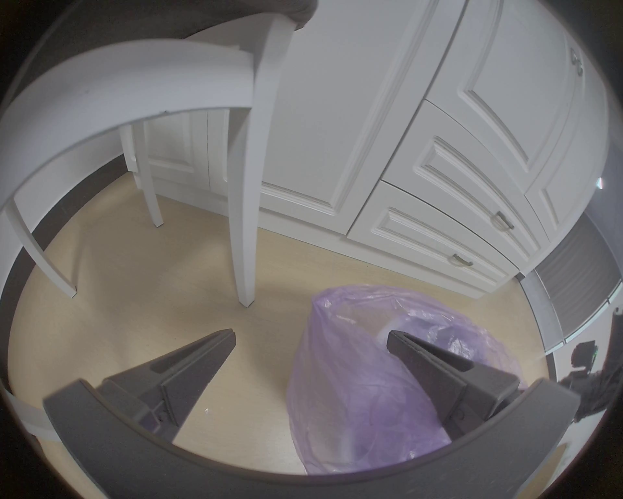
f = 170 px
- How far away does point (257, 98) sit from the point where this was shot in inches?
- 3.5 in
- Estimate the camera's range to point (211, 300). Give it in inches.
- 12.8 in
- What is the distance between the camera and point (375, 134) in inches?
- 10.5 in
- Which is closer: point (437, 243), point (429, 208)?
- Point (429, 208)
